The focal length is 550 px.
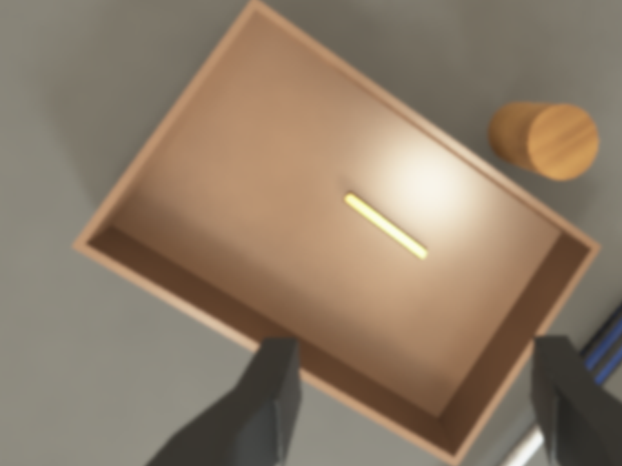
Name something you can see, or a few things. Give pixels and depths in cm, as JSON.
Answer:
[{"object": "cylinder", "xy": [545, 138], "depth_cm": 18.5}, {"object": "tray", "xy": [320, 262], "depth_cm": 24.0}, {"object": "screwdriver", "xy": [598, 360], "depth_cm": 24.1}]

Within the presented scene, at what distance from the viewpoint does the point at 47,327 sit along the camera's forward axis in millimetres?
248

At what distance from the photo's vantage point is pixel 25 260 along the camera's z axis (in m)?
0.241

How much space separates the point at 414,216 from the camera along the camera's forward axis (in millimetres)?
235

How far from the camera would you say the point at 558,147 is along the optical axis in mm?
186

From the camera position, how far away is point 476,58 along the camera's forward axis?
0.221 metres
